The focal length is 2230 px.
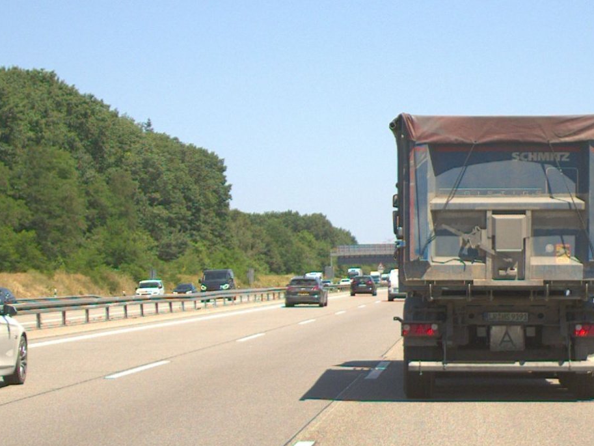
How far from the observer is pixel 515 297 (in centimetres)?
2480

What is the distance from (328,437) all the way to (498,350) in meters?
6.68

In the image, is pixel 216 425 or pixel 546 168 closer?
pixel 216 425

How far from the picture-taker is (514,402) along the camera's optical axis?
25.9 metres

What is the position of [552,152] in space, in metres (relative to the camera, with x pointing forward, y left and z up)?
(24.45, -2.81, 0.77)

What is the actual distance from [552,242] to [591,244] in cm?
43

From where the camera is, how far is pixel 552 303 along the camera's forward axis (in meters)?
25.0

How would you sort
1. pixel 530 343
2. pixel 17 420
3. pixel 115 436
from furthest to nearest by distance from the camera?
pixel 530 343 → pixel 17 420 → pixel 115 436

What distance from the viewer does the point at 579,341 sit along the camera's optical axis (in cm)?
2511

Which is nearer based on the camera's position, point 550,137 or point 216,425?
point 216,425

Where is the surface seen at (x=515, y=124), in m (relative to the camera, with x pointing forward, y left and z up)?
(24.40, -2.39, 1.08)

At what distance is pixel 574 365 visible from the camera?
25453 millimetres

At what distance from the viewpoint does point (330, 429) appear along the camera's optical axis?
855 inches

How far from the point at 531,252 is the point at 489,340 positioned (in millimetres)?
1713

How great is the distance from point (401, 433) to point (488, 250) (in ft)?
13.2

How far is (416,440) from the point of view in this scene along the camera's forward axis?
2008 centimetres

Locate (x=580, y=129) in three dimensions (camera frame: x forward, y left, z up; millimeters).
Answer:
(24406, -3101, 1013)

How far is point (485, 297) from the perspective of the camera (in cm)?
2464

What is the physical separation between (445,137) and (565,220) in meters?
1.59

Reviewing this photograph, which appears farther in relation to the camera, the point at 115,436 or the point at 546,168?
the point at 546,168

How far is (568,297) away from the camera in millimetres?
26952

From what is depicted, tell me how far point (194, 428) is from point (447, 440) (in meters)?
2.91

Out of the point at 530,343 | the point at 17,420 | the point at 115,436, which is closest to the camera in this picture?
the point at 115,436
